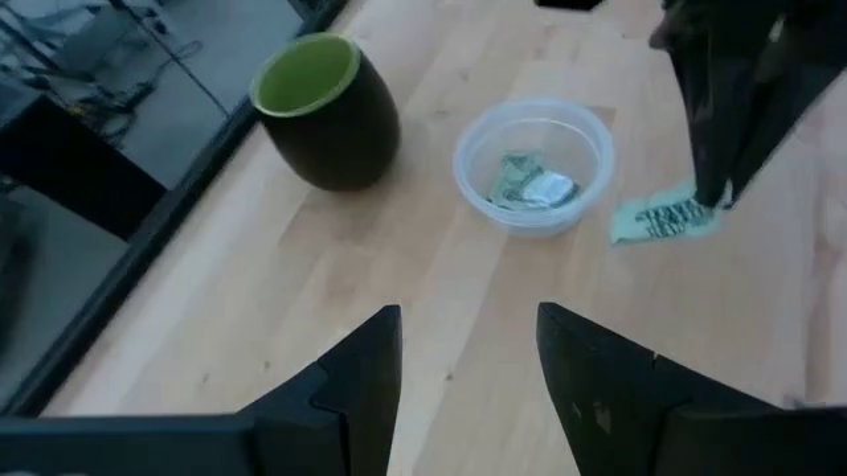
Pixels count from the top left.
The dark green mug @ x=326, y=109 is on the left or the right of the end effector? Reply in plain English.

Compared with the jaws, the dark green mug @ x=326, y=109 is off to the left.

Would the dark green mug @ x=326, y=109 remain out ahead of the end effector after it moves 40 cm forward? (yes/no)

no

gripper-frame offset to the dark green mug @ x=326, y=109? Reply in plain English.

In the gripper frame, the offset from the fingertips to the dark green mug @ x=326, y=109 is 8.0 cm to the left, 4.1 cm up and 20.9 cm forward.

